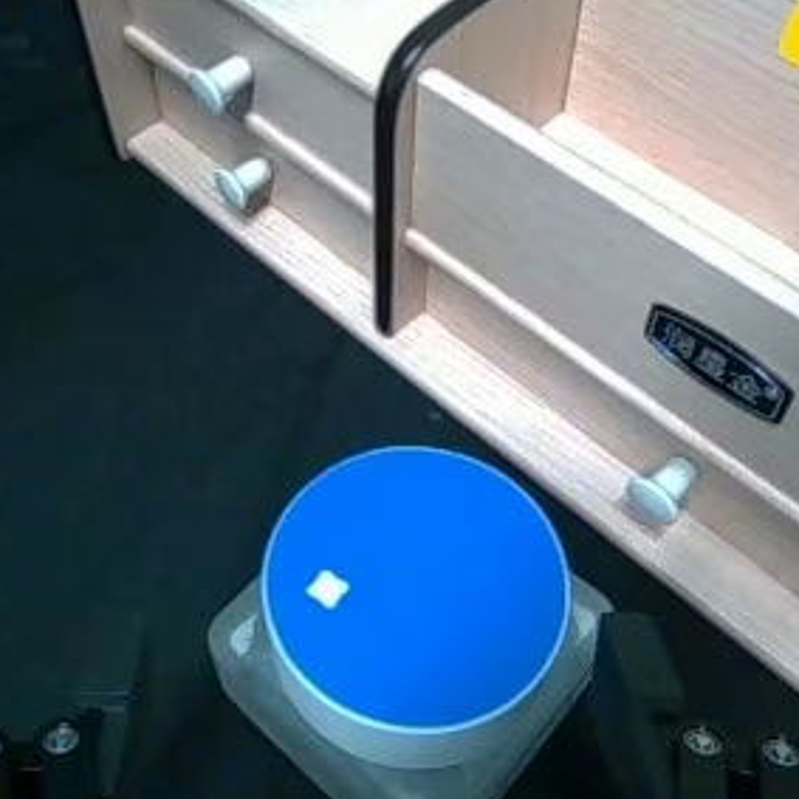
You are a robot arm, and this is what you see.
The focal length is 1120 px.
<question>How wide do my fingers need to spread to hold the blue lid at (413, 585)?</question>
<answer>About 53 mm across.</answer>
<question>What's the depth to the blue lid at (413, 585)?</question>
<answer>Close to 193 mm.</answer>
